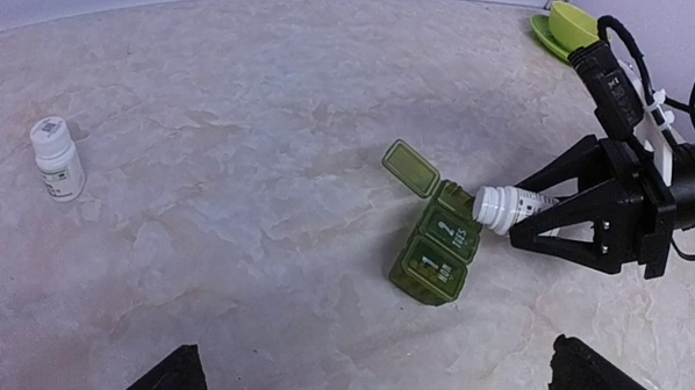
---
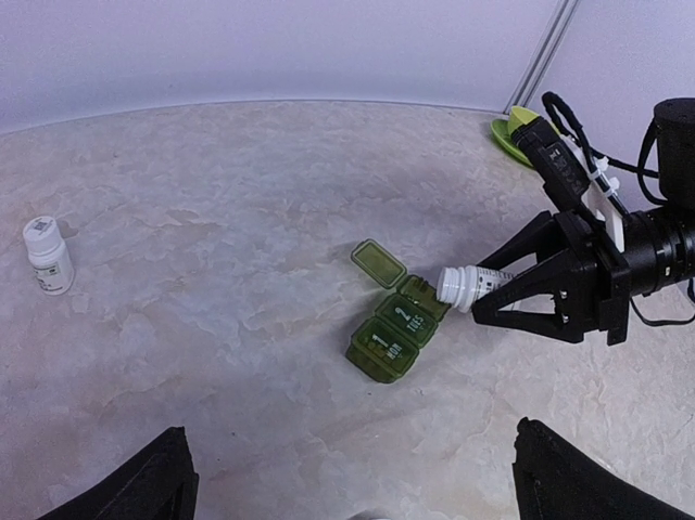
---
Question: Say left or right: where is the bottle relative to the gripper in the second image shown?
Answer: left

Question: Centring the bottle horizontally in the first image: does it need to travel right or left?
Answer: right

